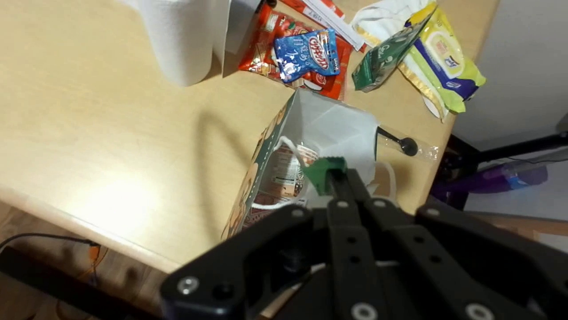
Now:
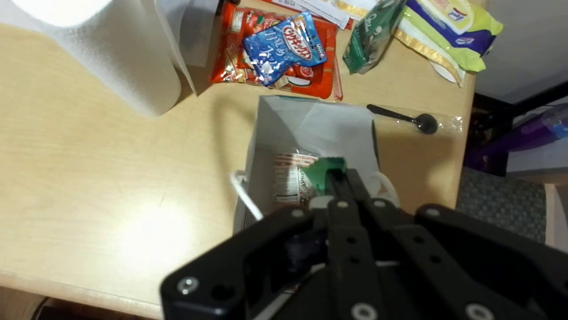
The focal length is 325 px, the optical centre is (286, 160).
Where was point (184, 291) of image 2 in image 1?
on the gripper
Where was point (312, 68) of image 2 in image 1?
[326, 77]
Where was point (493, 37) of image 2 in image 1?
[476, 87]
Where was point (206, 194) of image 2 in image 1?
[212, 163]
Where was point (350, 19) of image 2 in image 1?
[364, 44]
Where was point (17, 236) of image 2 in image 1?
[36, 163]
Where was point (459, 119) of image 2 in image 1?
[436, 149]
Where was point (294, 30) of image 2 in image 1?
[318, 42]
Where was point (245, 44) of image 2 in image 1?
[275, 43]
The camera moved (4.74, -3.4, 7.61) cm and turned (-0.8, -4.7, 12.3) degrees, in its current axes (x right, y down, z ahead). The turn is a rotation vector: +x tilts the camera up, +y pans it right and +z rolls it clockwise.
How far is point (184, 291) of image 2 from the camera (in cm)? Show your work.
Match in image 1: it moves with the camera, so can't triangulate
Depth by eye ~ 8.3 cm
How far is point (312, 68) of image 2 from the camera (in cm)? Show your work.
Match in image 1: (326, 77)
Lens distortion: small
Corrected for the turn = (326, 77) rotated by (0.8, 4.7, -12.3) degrees = (334, 62)
Shift in x = 334 - 312 = 22 px
Pixels from centre = 334 - 286 = 48 px
Depth = (focal length * move right - pixels from centre * move ahead) / shift = (325 * 4.74 - 48 * 7.61) / 22 = (1540.5 - 365.28) / 22 = 1175.22 / 22 = 53.4 cm
